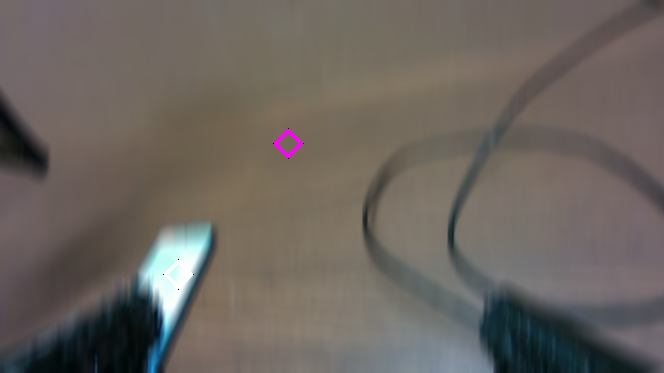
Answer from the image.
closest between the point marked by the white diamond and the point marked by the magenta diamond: the point marked by the white diamond
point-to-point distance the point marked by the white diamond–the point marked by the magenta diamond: 8.8 inches
